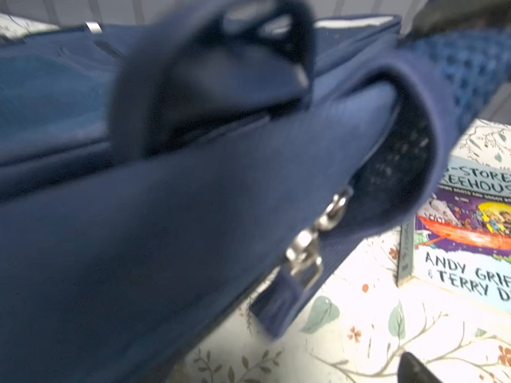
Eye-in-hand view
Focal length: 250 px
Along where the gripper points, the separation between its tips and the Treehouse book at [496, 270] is 4 inches.
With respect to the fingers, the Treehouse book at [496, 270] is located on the right.
